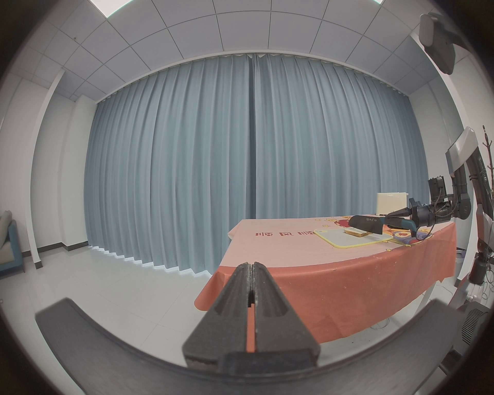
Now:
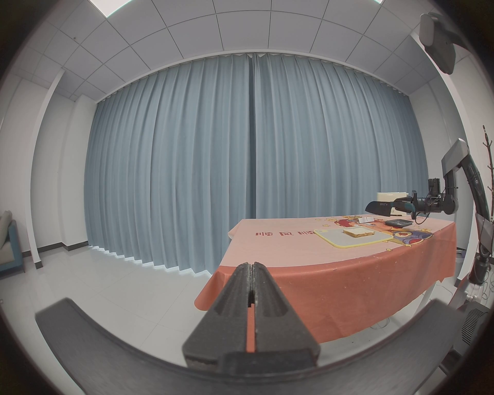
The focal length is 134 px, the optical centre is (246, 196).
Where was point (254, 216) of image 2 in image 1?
[254, 216]
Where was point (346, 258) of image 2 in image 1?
[346, 258]
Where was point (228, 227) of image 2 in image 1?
[228, 227]
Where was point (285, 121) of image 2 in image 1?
[285, 122]
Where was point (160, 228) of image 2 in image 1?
[160, 229]
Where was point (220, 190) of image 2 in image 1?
[220, 191]
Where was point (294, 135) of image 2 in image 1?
[294, 136]
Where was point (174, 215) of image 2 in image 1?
[174, 215]
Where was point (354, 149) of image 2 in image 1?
[353, 150]
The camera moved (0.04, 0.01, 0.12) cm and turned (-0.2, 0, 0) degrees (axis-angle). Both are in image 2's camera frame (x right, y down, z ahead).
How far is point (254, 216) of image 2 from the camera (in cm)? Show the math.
Same point in image 1: (254, 216)
Lens distortion: small
With the camera's turn undone = (254, 216) rotated by (0.2, 0, 0) degrees = (254, 216)
Parallax in x = 254 - 254 = 0 px, too small to triangulate
Estimated depth ≈ 134.9 cm
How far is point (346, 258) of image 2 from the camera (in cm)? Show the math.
Same point in image 1: (346, 258)
Lens distortion: too large to triangulate
Estimated depth ≈ 25.0 cm
